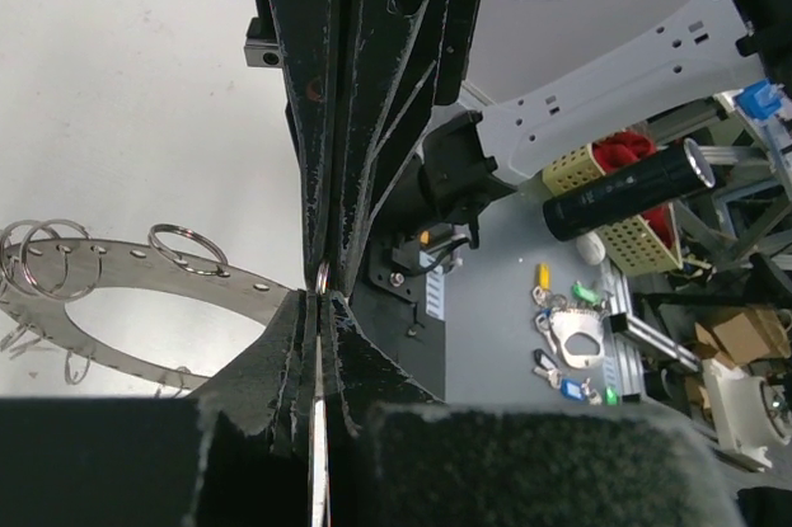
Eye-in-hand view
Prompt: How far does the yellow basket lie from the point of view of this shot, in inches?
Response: About 35.3 inches

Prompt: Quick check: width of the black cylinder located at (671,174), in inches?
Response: About 2.5 inches

